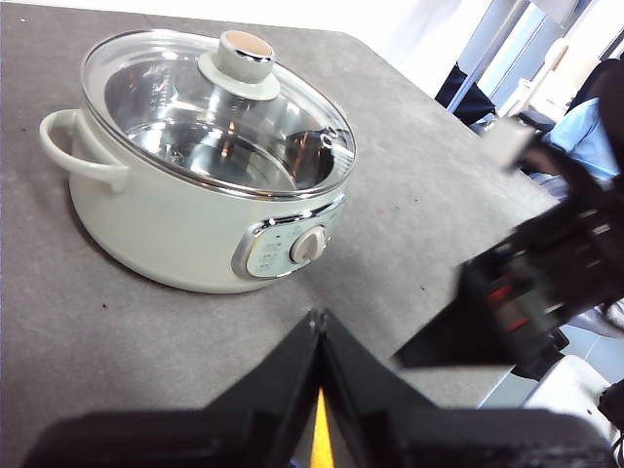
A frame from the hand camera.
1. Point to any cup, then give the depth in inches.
Not in frame
2. How much distance separates the camera from point (x=50, y=391)?
12.0 inches
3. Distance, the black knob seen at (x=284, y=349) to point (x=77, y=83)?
Not in view
4. What's the depth to the pale green knob seen at (x=243, y=61)?
13.6 inches
